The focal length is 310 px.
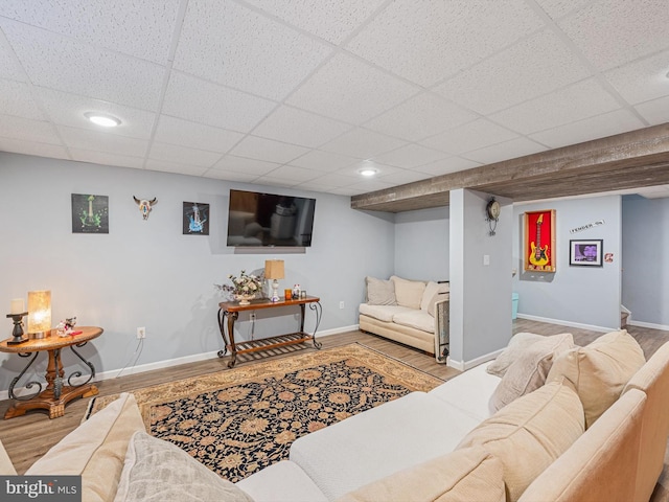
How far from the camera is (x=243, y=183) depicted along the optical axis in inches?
170

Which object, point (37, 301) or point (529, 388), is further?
point (37, 301)

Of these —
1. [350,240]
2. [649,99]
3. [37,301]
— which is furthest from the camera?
[350,240]

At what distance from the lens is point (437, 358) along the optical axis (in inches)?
153

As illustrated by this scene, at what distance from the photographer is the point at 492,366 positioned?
2.23 meters

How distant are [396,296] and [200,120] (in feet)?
13.5

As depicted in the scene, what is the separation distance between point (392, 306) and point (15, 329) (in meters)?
4.49

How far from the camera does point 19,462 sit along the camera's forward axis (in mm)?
2109

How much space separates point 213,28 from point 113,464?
62.0 inches

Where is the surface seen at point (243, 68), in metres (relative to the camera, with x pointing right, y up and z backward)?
(-0.47, 0.94, -1.57)

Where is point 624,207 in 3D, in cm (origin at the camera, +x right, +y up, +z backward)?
(561, 84, -593)

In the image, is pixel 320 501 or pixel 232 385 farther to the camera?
pixel 232 385

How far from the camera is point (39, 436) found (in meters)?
2.38

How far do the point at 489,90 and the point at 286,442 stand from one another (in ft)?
8.84

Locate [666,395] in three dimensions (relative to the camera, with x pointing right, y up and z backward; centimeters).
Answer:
(170, -74, -157)

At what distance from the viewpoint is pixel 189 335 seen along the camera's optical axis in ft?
12.8

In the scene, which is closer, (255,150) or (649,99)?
(649,99)

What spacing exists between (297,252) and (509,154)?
3.06 m

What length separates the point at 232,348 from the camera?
3742 mm

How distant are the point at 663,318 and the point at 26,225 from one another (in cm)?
946

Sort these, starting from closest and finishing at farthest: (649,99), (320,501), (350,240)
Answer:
(320,501) → (649,99) → (350,240)

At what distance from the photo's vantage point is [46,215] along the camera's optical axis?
10.2ft

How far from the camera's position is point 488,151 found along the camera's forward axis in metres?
2.86
